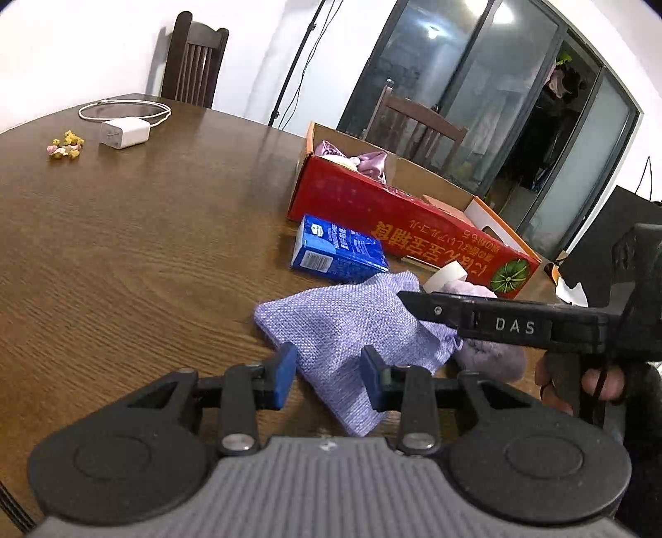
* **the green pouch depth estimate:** No green pouch visible
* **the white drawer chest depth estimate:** Not visible
